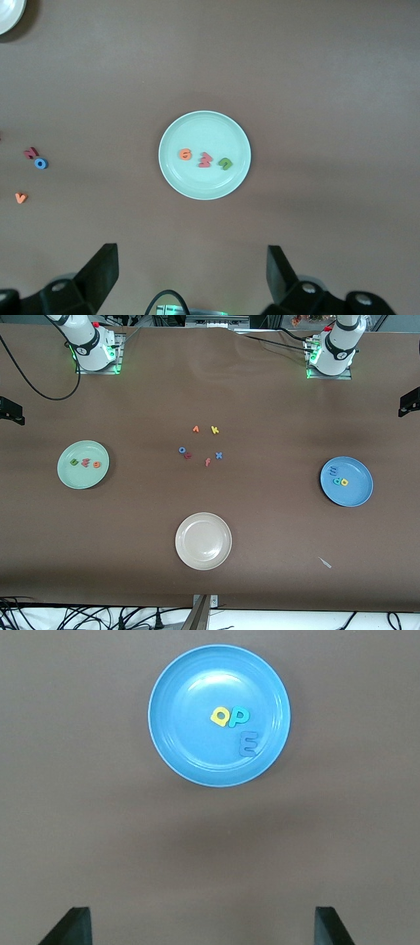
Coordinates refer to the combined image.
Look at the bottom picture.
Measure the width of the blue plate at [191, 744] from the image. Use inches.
7.8 in

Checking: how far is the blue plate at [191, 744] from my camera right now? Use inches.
21.7 in

